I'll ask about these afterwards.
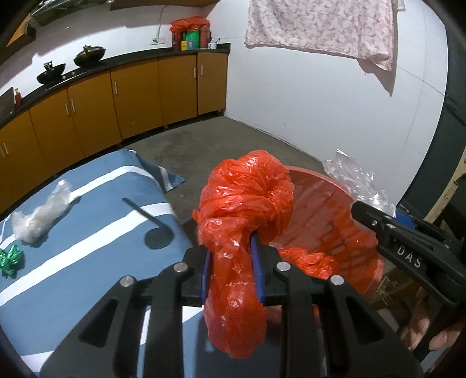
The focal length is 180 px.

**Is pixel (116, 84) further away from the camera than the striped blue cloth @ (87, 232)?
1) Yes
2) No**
1

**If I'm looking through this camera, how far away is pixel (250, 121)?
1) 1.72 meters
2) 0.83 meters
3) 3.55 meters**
1

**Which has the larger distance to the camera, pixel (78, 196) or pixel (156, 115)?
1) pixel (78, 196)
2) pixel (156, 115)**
2

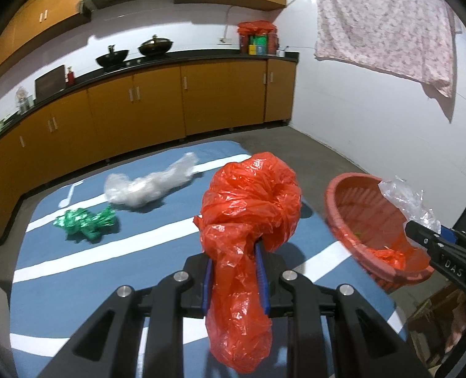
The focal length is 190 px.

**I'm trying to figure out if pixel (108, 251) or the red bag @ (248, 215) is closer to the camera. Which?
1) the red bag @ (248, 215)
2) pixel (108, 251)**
1

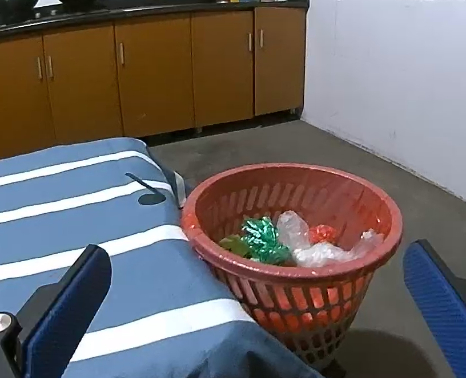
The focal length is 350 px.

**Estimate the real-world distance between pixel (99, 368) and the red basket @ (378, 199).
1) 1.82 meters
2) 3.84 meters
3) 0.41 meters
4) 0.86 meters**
3

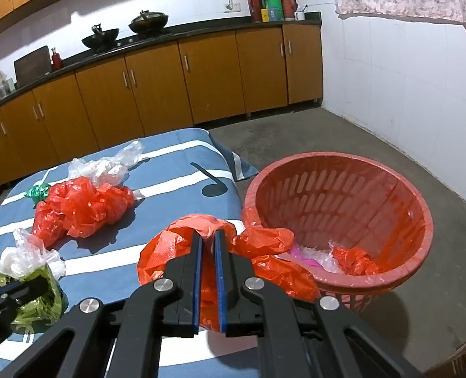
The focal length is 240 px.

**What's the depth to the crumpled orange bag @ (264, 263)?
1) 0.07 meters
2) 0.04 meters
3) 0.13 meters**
3

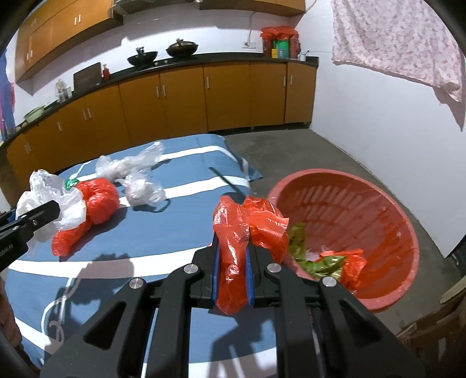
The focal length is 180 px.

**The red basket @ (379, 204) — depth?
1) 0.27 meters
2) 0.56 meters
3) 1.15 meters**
1

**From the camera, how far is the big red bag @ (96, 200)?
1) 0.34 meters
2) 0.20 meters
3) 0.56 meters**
2

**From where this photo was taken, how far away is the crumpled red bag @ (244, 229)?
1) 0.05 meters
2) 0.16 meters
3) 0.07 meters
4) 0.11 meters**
4

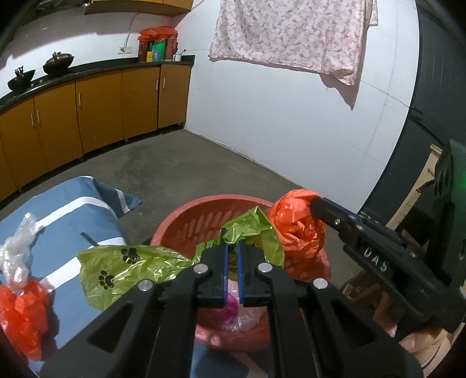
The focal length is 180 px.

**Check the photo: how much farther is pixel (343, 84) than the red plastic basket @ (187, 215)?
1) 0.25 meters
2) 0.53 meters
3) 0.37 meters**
2

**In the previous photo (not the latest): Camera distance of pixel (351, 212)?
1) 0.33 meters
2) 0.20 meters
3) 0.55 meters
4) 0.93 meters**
1

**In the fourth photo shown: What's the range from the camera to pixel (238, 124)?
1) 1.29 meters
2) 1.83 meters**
2

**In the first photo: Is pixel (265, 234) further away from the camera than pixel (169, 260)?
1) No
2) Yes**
1

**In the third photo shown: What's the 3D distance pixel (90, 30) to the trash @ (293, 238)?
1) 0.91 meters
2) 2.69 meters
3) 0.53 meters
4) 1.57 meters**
4

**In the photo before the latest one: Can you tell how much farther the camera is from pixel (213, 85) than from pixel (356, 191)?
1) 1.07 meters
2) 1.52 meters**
1

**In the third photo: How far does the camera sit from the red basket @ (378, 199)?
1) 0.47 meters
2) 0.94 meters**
1

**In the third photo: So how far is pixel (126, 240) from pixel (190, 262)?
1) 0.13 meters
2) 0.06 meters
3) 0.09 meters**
3

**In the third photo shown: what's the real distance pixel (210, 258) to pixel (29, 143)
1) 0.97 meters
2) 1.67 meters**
2

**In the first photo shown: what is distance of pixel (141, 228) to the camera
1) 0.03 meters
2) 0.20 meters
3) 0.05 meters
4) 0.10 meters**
2

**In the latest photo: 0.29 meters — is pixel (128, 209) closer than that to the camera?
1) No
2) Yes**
1

